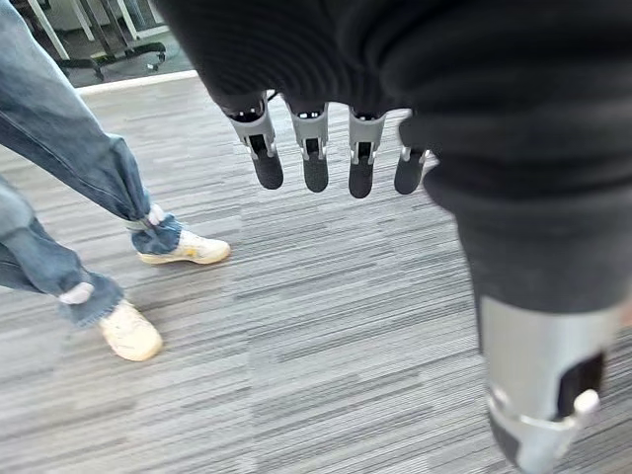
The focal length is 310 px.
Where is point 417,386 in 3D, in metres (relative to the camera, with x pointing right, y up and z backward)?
(0.187, -0.262, -0.619)

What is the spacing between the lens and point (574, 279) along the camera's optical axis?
2.40 inches

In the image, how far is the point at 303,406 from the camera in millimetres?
611

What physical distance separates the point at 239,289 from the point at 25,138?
0.54 meters

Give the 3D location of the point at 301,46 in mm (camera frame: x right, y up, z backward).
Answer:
(-5, 48, -72)

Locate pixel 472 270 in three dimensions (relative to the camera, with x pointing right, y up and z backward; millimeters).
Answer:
(37, -4, -76)

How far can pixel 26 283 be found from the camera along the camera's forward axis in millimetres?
613

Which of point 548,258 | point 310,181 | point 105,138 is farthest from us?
point 105,138

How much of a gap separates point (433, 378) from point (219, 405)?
43.3 cm

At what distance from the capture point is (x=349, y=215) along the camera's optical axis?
0.98m

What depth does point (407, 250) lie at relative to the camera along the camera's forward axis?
2.842 feet

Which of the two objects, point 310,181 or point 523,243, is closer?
point 523,243

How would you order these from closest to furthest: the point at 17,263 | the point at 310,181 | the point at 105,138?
the point at 310,181, the point at 17,263, the point at 105,138

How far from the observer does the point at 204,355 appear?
701 mm

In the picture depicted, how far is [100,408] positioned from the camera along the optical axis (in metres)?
0.65

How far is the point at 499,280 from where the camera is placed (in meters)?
0.07

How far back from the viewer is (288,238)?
0.93 meters

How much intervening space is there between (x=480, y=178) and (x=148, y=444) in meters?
0.74

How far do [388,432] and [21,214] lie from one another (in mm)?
767

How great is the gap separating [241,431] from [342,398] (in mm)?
201

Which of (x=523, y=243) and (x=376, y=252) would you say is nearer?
(x=523, y=243)

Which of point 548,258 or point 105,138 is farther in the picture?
point 105,138

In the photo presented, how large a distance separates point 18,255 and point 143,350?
299 mm
